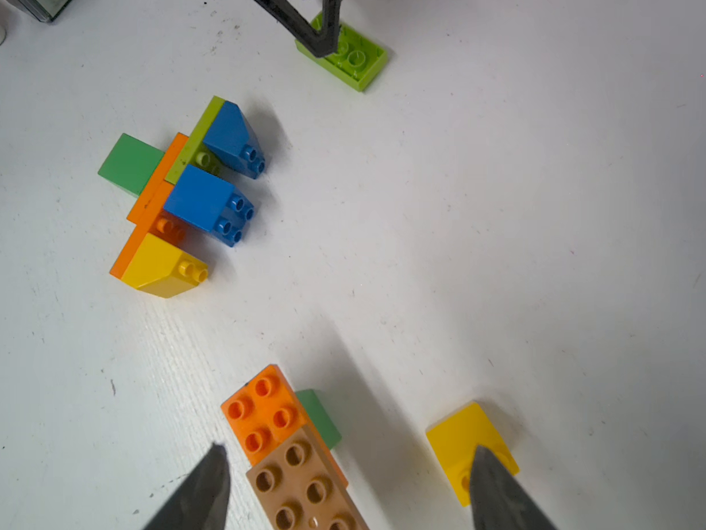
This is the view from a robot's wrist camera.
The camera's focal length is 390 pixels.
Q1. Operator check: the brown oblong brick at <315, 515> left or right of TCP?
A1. Left

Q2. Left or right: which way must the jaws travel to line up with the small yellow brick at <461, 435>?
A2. Right

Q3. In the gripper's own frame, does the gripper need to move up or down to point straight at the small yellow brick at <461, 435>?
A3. Down

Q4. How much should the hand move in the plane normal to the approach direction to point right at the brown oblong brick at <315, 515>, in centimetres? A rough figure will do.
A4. 1 cm left, 8 cm down

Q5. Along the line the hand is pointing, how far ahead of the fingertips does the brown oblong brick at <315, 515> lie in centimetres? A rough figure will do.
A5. 4 cm

